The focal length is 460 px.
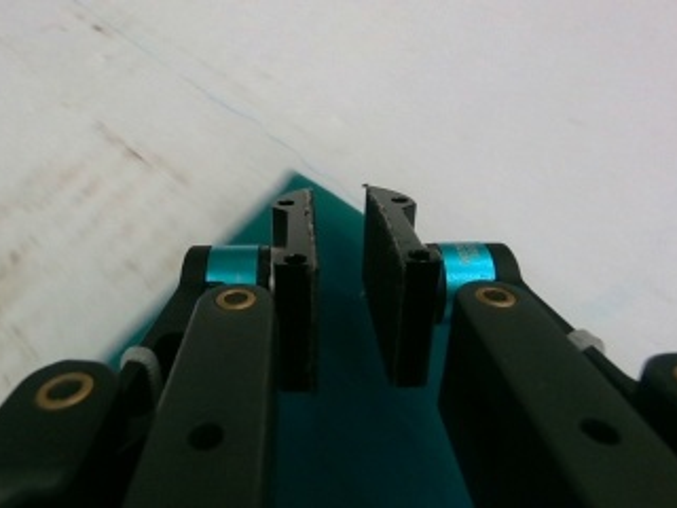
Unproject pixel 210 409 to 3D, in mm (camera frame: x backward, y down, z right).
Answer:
(-53, 18, -15)

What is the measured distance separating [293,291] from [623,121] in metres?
0.16

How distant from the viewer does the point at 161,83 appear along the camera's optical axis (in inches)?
7.19

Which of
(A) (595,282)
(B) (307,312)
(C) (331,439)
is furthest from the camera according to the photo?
(A) (595,282)

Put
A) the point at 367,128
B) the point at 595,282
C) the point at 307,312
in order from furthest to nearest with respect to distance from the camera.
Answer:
the point at 367,128
the point at 595,282
the point at 307,312

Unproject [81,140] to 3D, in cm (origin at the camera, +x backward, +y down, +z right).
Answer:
(-16.9, -4.4, -9.9)

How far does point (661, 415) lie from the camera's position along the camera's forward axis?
0.202ft

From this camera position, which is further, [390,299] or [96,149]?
[96,149]

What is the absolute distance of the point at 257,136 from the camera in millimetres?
173

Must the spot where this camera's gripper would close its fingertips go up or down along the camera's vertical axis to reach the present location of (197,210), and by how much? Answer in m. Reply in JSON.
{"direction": "up", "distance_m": 0.022}

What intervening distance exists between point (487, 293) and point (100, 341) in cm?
11.6

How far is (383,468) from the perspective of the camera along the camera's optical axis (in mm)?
126

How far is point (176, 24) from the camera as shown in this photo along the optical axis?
19.7cm

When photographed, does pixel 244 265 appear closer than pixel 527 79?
Yes

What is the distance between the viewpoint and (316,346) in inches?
3.60

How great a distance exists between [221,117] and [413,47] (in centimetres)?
8.6

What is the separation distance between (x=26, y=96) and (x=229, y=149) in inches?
3.58

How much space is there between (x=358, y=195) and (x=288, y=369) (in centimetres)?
8.7

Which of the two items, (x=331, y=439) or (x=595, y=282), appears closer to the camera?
(x=331, y=439)

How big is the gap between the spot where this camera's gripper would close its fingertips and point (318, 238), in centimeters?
4.4

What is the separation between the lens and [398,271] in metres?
0.09

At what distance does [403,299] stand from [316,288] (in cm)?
1.7

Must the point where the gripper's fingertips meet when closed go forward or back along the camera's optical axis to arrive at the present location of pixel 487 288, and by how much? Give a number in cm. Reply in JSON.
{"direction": "back", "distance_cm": 3.4}

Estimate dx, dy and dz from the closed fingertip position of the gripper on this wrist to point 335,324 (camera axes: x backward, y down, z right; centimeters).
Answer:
(-2.9, 1.5, -0.1)

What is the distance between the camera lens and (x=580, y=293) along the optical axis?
0.499 ft

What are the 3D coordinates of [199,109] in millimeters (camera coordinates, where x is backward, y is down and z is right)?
(-177, -57, -55)

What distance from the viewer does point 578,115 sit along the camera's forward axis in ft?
0.60
